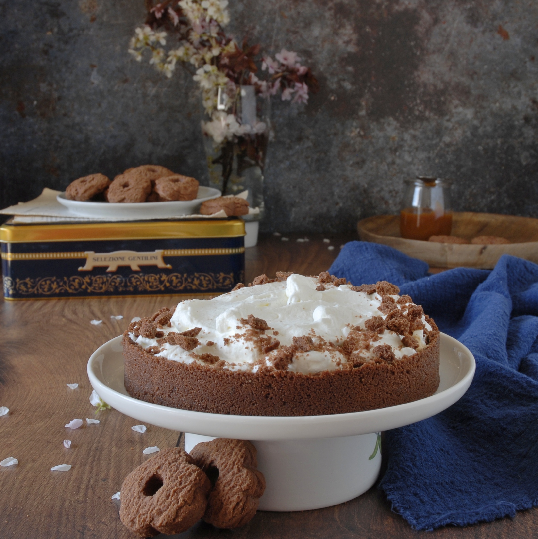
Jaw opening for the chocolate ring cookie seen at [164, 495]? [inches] 2.2 inches
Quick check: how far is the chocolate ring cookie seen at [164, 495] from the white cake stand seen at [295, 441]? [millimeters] 90 millimeters
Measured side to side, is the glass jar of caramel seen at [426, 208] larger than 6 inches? no
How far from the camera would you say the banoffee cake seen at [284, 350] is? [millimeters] 561 millimeters
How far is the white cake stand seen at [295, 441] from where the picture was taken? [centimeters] 56.2 centimeters
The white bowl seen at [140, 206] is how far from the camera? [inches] 42.2 inches
